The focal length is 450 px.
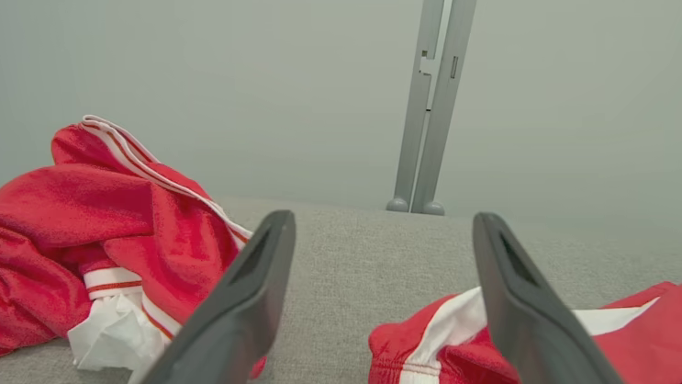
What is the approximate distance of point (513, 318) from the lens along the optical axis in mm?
78

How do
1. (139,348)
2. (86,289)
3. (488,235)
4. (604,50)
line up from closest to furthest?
1. (488,235)
2. (139,348)
3. (86,289)
4. (604,50)

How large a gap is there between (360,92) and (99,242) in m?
0.53

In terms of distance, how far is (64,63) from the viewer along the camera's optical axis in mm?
743

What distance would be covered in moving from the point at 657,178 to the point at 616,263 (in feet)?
1.60

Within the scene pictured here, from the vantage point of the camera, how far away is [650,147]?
76.5 cm

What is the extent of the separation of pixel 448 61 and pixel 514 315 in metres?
0.70

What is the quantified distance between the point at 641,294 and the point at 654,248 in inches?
6.40

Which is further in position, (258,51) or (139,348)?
(258,51)

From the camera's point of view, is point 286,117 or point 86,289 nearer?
point 86,289

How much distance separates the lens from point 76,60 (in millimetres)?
740

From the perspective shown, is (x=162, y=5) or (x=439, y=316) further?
(x=162, y=5)

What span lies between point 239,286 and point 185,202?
234 mm

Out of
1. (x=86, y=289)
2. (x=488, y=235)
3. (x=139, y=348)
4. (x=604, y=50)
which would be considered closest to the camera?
(x=488, y=235)

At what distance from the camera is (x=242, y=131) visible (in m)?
0.78

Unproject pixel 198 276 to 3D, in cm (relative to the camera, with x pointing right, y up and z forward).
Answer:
(-8.0, -4.8, 25.6)

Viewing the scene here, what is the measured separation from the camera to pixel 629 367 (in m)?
0.23

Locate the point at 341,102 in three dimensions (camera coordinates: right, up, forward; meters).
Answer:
(0.002, 0.151, 0.758)

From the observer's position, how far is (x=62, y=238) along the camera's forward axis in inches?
11.37

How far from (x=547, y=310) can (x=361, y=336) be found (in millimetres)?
245

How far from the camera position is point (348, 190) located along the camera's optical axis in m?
0.82

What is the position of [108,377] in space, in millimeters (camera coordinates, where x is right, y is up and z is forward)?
(-135, -108, 263)

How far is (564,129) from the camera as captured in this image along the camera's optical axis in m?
0.76
